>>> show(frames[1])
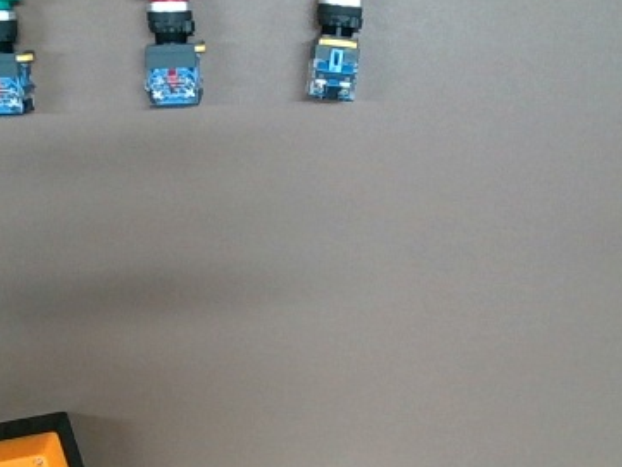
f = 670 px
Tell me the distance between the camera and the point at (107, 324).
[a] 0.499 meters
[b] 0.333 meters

a

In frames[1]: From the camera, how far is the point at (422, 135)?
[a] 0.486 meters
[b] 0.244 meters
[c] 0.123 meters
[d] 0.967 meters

a

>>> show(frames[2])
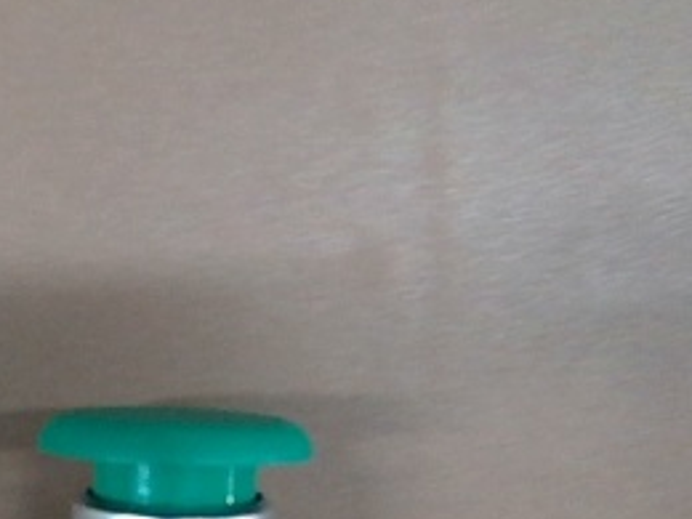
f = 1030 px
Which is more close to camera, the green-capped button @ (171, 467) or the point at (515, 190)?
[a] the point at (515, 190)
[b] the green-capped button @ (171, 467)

b

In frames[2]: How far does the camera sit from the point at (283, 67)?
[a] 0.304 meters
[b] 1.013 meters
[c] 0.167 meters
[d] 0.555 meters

c

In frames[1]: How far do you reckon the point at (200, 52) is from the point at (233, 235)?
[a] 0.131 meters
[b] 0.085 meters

a

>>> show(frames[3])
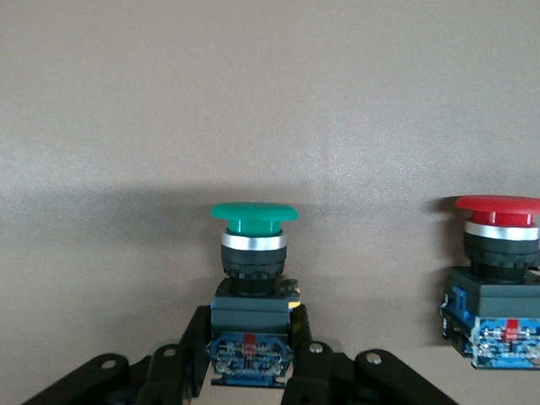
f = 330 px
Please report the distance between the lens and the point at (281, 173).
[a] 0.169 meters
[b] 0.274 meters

a

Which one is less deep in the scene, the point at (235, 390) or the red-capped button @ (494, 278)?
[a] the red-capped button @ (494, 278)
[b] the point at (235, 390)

a

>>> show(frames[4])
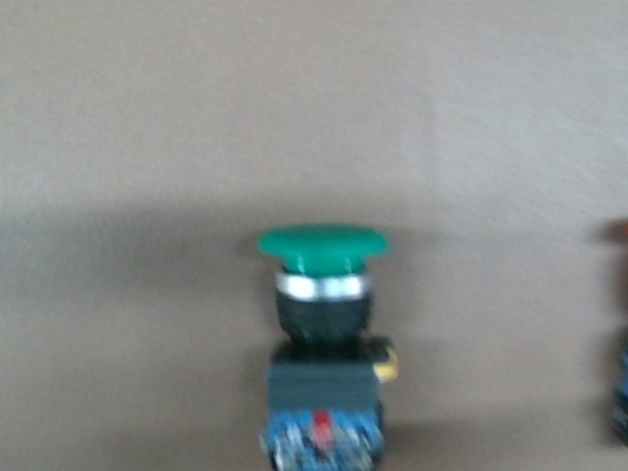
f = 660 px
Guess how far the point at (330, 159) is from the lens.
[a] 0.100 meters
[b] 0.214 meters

b

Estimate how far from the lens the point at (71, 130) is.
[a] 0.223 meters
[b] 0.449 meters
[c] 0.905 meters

a

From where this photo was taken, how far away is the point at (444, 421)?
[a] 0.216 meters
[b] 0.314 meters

a

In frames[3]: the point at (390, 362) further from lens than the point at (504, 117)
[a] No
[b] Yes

a

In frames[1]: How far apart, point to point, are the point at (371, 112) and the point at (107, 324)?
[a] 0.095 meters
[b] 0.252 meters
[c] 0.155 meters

b

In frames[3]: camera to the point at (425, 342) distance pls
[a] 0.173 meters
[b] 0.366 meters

a

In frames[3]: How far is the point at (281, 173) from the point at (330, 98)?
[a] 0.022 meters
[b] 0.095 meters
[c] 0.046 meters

c

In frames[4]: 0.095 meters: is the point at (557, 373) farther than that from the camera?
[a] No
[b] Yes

b

